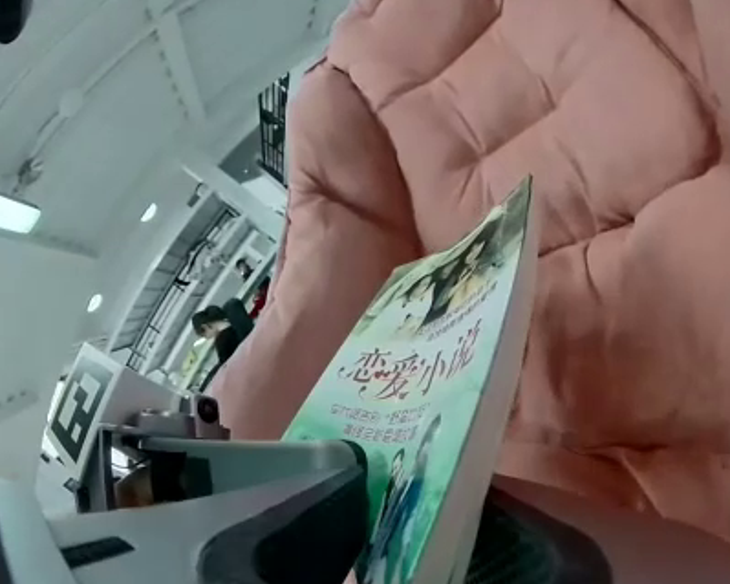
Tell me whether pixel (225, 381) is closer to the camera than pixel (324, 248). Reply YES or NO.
YES
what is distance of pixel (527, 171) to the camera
252 mm
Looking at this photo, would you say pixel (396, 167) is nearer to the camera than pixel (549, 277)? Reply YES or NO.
NO
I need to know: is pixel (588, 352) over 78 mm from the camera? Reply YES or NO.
YES
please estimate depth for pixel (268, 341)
293 mm
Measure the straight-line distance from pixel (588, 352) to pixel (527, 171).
195 mm
